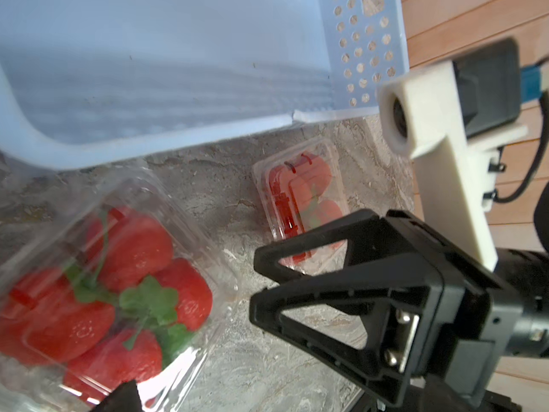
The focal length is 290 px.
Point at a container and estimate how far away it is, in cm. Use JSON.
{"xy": [45, 345], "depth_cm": 11.4}
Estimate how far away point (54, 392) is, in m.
0.14
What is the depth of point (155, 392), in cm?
17.7
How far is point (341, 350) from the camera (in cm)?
13.0
